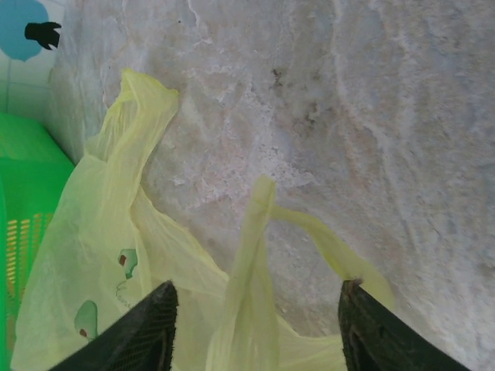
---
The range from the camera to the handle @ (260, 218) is 20.2 centimeters.
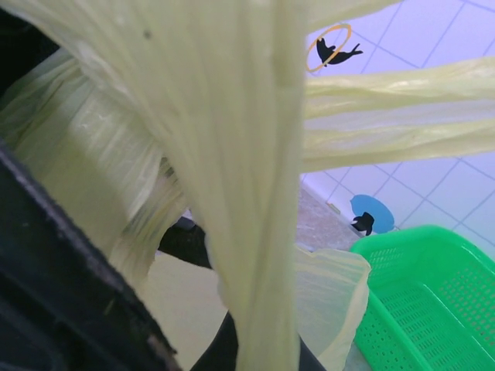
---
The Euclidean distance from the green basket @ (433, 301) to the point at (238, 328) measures 51.6 centimeters.
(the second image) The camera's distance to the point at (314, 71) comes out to 57.8 centimeters.
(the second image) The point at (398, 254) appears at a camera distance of 42.4 centimeters.
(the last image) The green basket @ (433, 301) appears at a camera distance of 46.5 centimeters.
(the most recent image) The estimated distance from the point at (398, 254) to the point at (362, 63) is 31.8 centimeters.
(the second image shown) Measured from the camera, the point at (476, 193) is 44.4 centimeters away.
